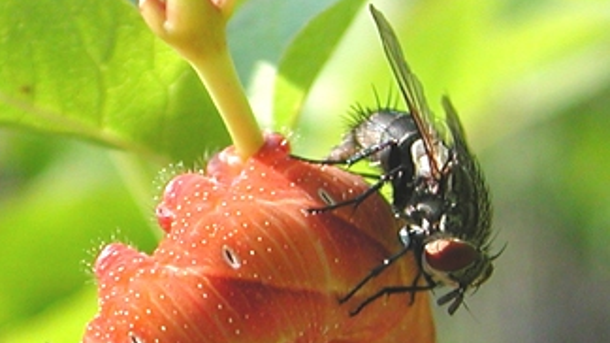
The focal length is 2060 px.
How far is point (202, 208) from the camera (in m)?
0.074
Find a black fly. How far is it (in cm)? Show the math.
Position in the image: (424, 187)
Opposite edges: (371, 6), (458, 308)
Size in pixels = √((458 - 371)² + (308 - 6)²) = 314 px
True size ≈ 1.2 cm
Distance = focal length × true size / size in pixels = 2060 × 1.2 / 314 = 7.9 cm
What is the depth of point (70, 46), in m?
0.073
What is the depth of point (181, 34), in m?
0.067
